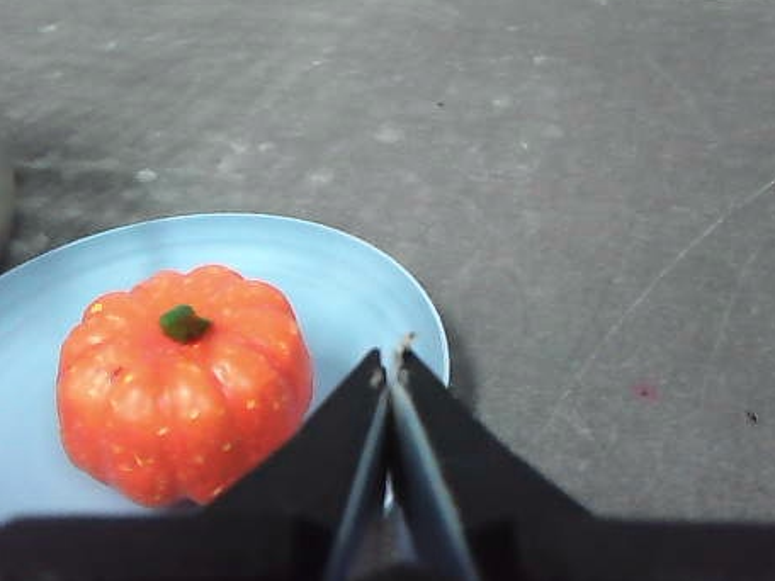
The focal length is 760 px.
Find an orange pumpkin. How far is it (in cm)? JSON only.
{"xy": [186, 371], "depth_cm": 22.6}
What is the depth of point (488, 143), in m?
0.462
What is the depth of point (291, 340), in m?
0.246
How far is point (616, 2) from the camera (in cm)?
66.9
